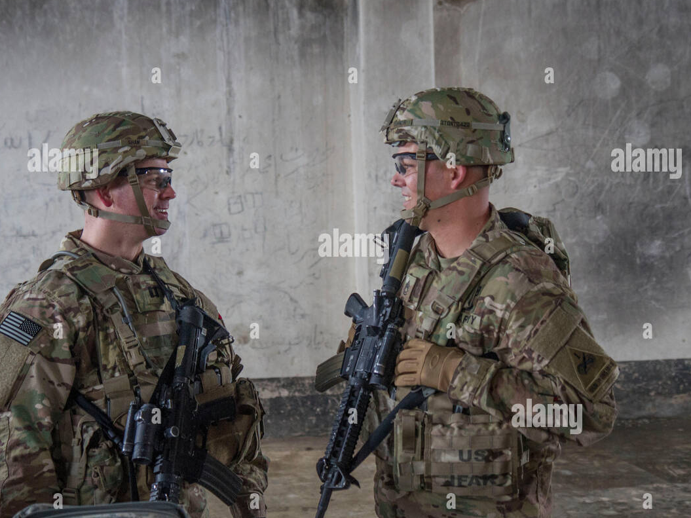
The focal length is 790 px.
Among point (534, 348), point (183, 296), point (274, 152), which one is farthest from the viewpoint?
point (274, 152)

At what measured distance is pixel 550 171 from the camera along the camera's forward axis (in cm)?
658

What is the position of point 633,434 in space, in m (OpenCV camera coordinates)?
(2.29, 1.39, 6.21)

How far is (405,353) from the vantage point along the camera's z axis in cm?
245

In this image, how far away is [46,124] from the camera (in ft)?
20.2

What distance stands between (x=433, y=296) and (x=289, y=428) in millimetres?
4157

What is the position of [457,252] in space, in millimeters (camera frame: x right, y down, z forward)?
(370, -21, 2603)

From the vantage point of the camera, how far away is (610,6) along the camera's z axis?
6543 mm

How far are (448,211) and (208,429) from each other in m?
1.11

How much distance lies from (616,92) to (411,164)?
458cm

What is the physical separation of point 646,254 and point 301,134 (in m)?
3.06

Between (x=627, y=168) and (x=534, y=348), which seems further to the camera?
(x=627, y=168)

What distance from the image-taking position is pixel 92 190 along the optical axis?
2673mm

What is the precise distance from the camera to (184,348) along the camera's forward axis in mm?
2554

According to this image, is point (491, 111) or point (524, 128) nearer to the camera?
point (491, 111)

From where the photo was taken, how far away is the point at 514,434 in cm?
235

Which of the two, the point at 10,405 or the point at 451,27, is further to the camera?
the point at 451,27

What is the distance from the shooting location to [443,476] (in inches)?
93.4

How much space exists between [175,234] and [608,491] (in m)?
3.74

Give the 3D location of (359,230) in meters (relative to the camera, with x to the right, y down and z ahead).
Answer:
(0.12, -0.23, 6.40)

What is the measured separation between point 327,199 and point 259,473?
3932 millimetres

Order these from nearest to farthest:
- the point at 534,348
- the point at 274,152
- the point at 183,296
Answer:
the point at 534,348, the point at 183,296, the point at 274,152

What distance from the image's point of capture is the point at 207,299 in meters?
3.03
